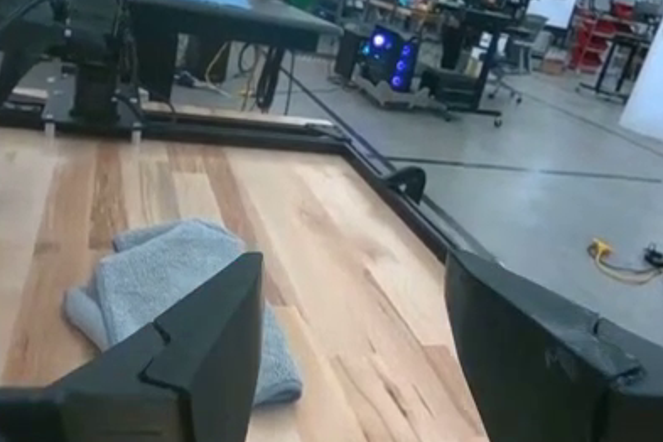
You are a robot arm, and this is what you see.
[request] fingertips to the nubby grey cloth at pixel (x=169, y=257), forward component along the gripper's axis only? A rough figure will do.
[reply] 29 centimeters
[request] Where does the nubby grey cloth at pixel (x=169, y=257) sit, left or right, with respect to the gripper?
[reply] left
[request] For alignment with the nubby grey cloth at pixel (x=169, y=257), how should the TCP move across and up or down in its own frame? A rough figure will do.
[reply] left: 12 centimeters, then down: 16 centimeters
